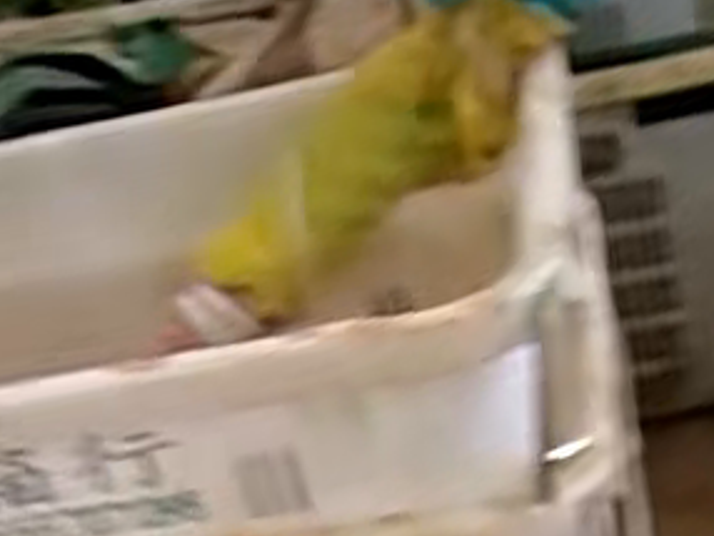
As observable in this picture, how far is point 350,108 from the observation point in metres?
1.010

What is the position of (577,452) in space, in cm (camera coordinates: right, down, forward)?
(9.9, 8.2, 74.7)

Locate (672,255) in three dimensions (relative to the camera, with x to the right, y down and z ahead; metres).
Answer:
(0.250, -0.009, 1.341)

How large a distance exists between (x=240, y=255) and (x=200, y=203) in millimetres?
81

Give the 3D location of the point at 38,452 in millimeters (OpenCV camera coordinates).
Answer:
(-143, 83, 746)

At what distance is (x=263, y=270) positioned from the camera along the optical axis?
1036 mm

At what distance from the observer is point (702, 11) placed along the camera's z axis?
4.194 feet

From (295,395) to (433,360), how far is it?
0.063 metres

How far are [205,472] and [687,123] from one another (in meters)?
0.674

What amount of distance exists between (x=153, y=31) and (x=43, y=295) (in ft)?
2.351

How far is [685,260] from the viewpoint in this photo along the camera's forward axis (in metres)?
1.344

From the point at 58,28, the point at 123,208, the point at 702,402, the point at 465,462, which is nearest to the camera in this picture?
the point at 465,462

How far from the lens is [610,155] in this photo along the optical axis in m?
1.322

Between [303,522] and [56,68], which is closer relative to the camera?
[303,522]

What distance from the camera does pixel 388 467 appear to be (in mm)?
731

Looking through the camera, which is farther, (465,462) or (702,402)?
(702,402)

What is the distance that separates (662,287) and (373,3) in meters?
0.485

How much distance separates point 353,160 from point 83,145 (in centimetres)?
19.4

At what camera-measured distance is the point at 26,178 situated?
3.633 ft

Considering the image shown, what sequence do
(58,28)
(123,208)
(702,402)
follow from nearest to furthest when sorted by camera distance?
(123,208)
(702,402)
(58,28)

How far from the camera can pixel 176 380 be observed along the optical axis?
0.711 metres

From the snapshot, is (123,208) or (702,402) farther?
(702,402)

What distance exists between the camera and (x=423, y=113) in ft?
3.292
